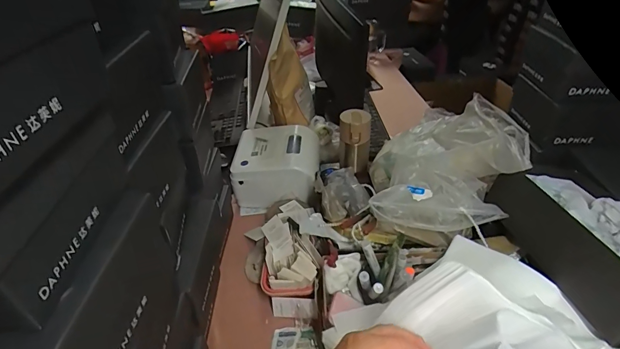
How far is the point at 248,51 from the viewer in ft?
4.639

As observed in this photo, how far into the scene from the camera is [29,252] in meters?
0.220

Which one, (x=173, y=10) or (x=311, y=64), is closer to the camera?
(x=173, y=10)

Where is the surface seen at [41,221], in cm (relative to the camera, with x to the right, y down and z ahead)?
(-16.9, 2.9, 23.0)

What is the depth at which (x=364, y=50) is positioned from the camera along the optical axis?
850 mm

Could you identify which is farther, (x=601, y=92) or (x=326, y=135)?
(x=326, y=135)

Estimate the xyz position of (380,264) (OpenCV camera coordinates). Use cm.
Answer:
(11.9, 15.2, 61.6)

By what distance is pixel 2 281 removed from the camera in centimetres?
20.1

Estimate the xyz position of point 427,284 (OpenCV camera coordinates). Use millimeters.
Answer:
(125, 118, 391)

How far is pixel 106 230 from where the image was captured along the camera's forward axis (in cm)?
29.2

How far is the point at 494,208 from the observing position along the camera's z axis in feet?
2.002

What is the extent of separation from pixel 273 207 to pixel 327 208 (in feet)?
0.631

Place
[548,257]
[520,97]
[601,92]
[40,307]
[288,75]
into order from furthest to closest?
[288,75] > [520,97] > [601,92] > [548,257] > [40,307]

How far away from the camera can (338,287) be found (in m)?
0.584

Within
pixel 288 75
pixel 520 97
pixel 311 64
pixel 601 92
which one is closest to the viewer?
pixel 601 92

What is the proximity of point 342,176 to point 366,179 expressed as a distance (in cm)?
8.3

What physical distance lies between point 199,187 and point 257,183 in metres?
0.217

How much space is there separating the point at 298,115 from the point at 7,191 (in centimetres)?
83.6

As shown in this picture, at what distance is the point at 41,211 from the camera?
229 millimetres

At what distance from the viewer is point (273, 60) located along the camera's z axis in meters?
0.857

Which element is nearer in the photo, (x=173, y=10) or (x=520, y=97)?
(x=173, y=10)

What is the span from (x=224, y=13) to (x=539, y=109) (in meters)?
1.309

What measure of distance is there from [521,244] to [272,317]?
1.477ft
